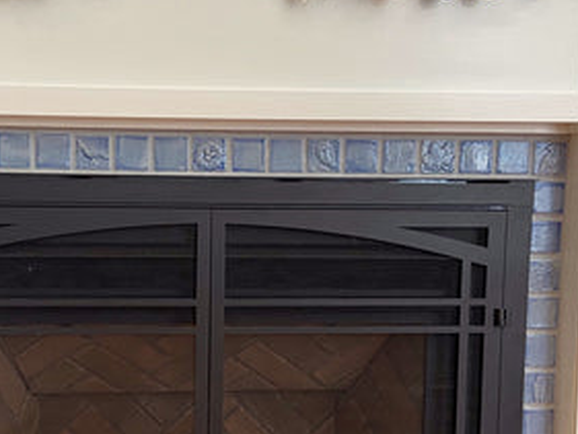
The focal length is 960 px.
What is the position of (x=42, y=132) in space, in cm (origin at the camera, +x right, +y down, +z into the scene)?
(-43, -15, 163)

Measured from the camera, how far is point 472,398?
1801 millimetres

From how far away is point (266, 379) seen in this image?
70.0 inches

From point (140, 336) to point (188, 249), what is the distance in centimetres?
18

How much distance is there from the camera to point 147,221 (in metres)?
1.67

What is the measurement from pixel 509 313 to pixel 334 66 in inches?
22.0

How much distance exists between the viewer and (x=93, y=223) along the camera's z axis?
166cm

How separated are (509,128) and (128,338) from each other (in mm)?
773

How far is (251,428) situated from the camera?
178 cm

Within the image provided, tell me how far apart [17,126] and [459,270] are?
83 centimetres

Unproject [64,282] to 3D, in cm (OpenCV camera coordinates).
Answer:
(-40, 12, 167)

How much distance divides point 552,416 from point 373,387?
13.3 inches

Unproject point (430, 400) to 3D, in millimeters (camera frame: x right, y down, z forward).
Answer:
(266, 346, 1811)

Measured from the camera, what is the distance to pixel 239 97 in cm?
163

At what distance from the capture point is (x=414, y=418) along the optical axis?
1.81 meters

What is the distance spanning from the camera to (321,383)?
1.81 meters

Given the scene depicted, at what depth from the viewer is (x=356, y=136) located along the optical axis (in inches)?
68.5

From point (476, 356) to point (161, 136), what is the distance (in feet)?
2.32
